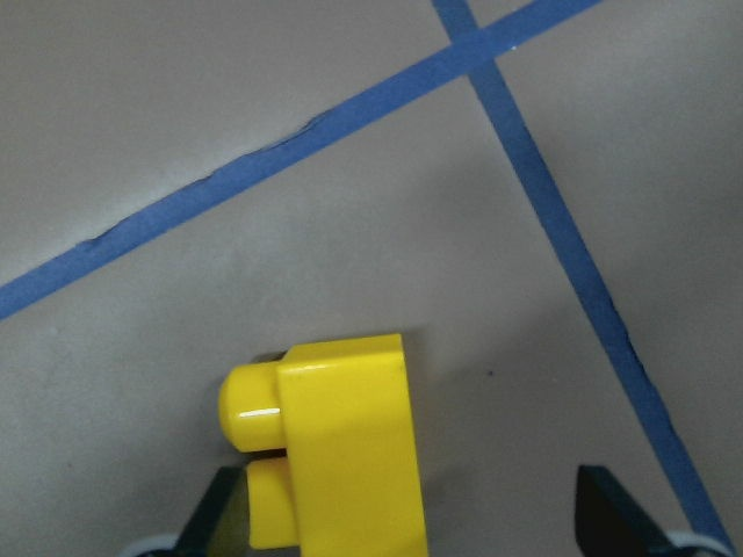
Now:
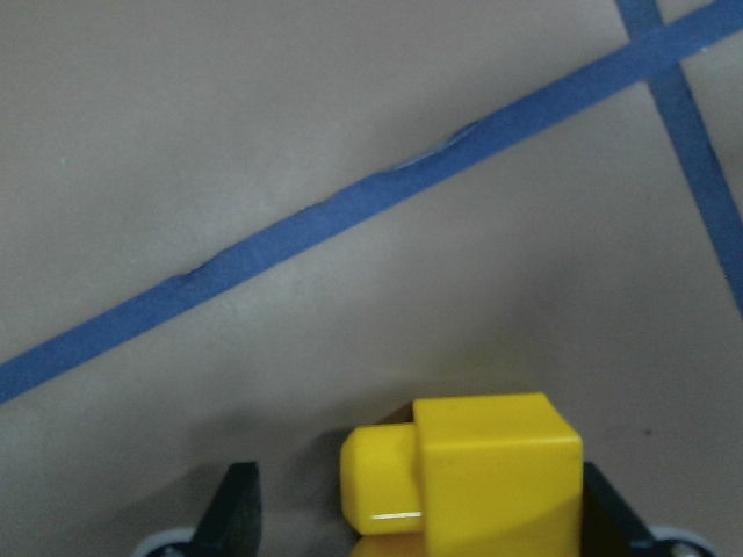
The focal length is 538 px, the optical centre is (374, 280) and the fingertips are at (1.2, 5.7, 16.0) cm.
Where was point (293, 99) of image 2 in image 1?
[179, 95]
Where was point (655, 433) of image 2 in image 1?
[496, 374]
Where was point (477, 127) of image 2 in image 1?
[329, 114]
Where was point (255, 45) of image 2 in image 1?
[148, 53]
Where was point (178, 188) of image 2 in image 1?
[86, 169]
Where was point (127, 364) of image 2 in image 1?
[48, 315]
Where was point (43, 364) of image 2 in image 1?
out of view
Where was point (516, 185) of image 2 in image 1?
[363, 161]
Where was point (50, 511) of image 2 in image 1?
out of view
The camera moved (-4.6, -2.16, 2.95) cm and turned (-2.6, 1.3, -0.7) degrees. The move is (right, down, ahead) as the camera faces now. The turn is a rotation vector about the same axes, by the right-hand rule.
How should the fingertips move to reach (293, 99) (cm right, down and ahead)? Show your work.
Match in image 1: (179, 95)
Lens distortion: small
Without the rotation = (179, 95) rotated by (2.6, -1.3, 0.7) degrees = (164, 63)
Parallax in x = 164 - 293 = -129 px
Pixels from centre = 164 - 374 = -210 px
Depth = (focal length * move right - pixels from centre * move ahead) / parallax = (538 * (-4.6) - (-210) * 2.95) / (-129) = (-2474.8 - (-619.5)) / (-129) = -1855.3 / (-129) = 14.4 cm
Right of the camera = (x - centre x) * depth / focal length = (293 - 374) * 14.4 / 538 = -2.2 cm
Down from the camera = (y - centre y) * depth / focal length = (99 - 280) * 14.4 / 538 = -4.8 cm
From the fingertips = (right, down, depth) - fingertips = (-2.2, -4.8, 14.4) - (1.2, 5.7, 16.0) = (-3.4, -10.5, -1.6) cm
If I closed now, would that point be between the fingertips? no
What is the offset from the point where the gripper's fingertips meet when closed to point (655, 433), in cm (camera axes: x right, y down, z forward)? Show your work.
Match in image 1: (496, 374)
Lens distortion: small
Without the rotation = (496, 374) rotated by (2.6, -1.3, 0.7) degrees = (481, 350)
Parallax in x = 481 - 655 = -174 px
Pixels from centre = 481 - 374 = 107 px
Depth = (focal length * move right - pixels from centre * move ahead) / parallax = (538 * (-4.6) - 107 * 2.95) / (-174) = (-2474.8 - 315.65) / (-174) = -2790.45 / (-174) = 16.0 cm
Right of the camera = (x - centre x) * depth / focal length = (655 - 374) * 16.0 / 538 = 8.4 cm
Down from the camera = (y - centre y) * depth / focal length = (433 - 280) * 16.0 / 538 = 4.6 cm
From the fingertips = (right, down, depth) - fingertips = (8.4, 4.6, 16.0) - (1.2, 5.7, 16.0) = (7.2, -1.1, 0.0) cm
If I closed now, would that point be between the fingertips? no
